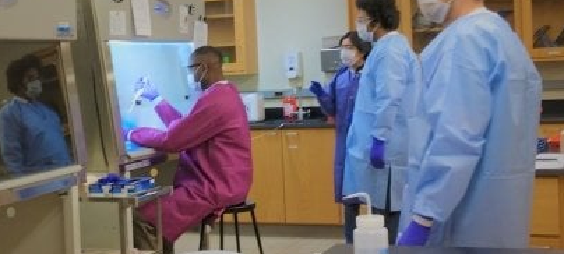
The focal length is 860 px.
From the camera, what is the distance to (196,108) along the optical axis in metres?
4.25

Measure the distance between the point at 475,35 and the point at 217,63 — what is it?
234cm

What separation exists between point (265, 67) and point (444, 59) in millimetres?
5185

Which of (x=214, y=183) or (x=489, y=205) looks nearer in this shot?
(x=489, y=205)

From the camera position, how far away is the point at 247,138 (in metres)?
4.45

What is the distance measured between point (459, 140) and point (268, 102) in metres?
5.24

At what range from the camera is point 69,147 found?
3419 millimetres

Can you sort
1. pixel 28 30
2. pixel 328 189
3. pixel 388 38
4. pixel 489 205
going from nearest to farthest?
pixel 489 205
pixel 28 30
pixel 388 38
pixel 328 189

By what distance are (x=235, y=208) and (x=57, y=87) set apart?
149 centimetres

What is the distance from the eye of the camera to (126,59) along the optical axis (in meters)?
4.28

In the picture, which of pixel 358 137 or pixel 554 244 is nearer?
pixel 554 244

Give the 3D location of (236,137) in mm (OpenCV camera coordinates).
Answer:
(-231, 53, 4379)

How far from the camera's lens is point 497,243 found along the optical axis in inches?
90.3

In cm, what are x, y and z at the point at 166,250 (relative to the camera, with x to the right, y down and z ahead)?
(-62, 67, 463)

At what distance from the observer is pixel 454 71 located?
2.22 m

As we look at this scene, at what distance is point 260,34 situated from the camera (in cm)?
738

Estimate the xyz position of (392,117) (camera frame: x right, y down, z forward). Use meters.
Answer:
(0.56, -0.04, 4.49)

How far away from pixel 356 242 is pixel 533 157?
0.84 m

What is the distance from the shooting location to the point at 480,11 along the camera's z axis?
2342 mm

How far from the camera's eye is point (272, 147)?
6602mm

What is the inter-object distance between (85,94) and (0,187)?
3.42 feet

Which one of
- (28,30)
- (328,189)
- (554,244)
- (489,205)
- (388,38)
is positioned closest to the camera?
(489,205)

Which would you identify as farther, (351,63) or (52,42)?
(351,63)
